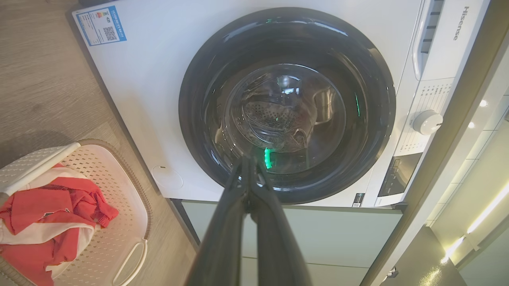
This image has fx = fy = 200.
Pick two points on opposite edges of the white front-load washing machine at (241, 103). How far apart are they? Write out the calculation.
True size ≈ 78.6 cm
Edge pixels: (115, 103), (447, 103)
Apparent size = 447 - 115 = 332 px
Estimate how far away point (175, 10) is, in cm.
37.1
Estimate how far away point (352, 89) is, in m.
0.394
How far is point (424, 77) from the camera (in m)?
0.365
